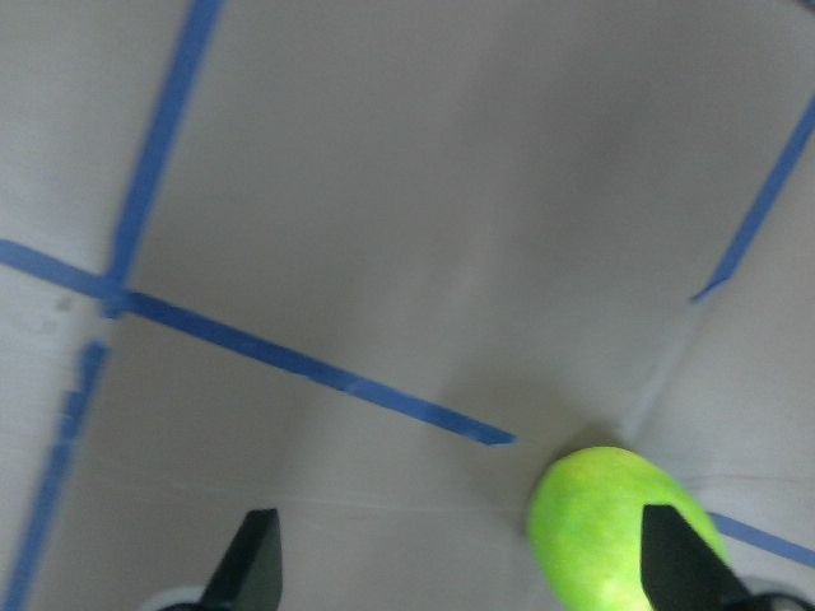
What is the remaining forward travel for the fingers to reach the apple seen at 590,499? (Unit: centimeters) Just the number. 9.1
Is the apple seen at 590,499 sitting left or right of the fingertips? right
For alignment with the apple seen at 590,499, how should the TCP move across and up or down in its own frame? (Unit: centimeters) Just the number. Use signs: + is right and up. (6.4, -3.5)
